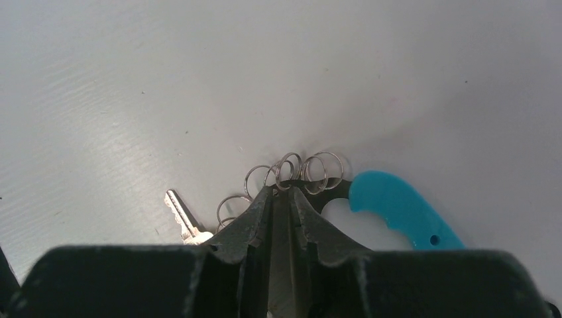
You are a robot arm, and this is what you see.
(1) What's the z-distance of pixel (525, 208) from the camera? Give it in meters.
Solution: 0.176 m
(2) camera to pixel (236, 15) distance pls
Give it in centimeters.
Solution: 18.0 cm
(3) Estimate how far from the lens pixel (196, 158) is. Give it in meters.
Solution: 0.177 m
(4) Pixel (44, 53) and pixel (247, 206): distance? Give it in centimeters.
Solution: 16.2 cm
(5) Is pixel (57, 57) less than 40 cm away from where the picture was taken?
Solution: yes
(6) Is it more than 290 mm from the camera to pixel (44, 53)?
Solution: no
